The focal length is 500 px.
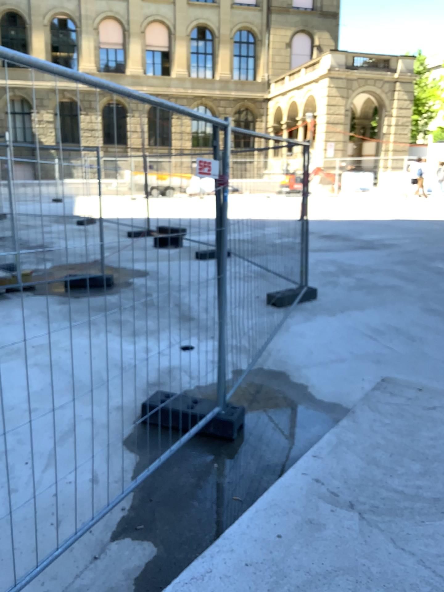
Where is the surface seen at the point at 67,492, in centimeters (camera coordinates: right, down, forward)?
(-81, 103, 260)

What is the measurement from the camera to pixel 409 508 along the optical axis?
2.37 meters

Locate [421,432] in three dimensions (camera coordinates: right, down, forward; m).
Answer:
(1.25, 0.87, 3.14)

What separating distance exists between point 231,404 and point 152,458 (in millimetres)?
742

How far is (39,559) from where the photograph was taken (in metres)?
2.23

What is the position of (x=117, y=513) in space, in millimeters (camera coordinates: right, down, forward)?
(-533, 1113, 2531)

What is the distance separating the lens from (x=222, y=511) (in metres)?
2.54

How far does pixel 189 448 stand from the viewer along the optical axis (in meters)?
3.08

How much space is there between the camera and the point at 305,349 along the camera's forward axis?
475cm

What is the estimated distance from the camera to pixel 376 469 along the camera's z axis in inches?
106

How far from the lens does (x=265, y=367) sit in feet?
14.4

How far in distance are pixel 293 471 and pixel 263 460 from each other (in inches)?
14.8

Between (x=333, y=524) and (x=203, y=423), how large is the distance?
3.91 feet

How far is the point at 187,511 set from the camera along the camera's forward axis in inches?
99.4

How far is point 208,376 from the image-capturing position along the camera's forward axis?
4078 mm

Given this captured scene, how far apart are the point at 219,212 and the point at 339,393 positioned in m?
1.77
